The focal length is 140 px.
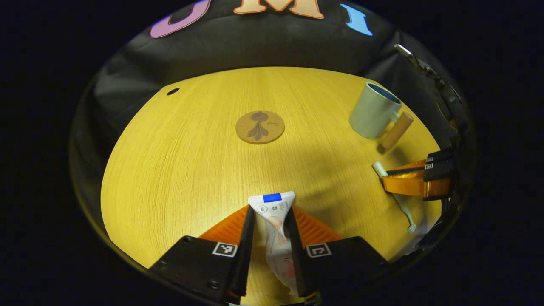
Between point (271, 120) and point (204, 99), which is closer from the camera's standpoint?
point (271, 120)

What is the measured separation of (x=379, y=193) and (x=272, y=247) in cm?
15.5

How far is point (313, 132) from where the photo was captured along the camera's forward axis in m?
0.197

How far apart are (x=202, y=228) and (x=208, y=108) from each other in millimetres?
245

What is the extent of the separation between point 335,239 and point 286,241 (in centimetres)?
4.8

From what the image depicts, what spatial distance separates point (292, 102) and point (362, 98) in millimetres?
134

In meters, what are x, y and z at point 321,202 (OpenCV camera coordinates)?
(0.055, 0.060, 0.136)

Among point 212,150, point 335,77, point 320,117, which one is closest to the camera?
point 212,150

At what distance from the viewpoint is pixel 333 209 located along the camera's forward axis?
0.425 ft

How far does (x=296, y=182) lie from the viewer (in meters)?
0.152

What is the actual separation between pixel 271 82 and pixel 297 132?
21.8 cm

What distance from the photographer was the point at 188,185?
5.82 inches

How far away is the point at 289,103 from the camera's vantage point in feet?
0.795

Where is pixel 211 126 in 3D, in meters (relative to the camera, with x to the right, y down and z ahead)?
(-0.103, -0.057, 0.211)

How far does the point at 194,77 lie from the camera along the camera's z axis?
41.5 cm

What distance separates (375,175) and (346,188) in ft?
0.199

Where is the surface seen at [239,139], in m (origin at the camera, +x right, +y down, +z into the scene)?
(-0.046, -0.026, 0.189)

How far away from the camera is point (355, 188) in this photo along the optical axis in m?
0.143

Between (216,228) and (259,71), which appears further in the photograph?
(259,71)

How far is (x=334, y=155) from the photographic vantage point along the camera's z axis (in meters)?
0.173

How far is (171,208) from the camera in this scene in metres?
0.127

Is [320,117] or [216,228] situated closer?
[216,228]

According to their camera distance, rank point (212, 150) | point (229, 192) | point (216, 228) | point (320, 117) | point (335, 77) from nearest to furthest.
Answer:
point (216, 228) < point (229, 192) < point (212, 150) < point (320, 117) < point (335, 77)
